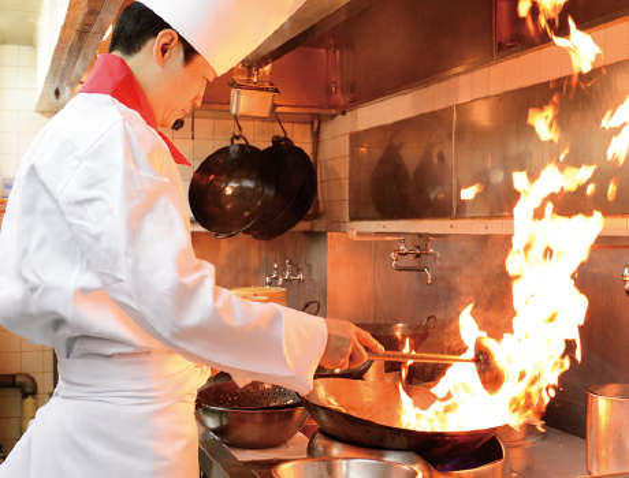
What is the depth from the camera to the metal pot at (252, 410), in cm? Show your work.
Opposite edges: (197, 410), (308, 413)
Actual span across the view: about 28.3 cm
Span in the image = sqrt((308 - 197)^2 + (413 - 410)^2) = 111 px
Focal length: about 660 px
Distance = focal length * actual span / span in the image = 660 * 28.3 / 111 = 168.3 cm
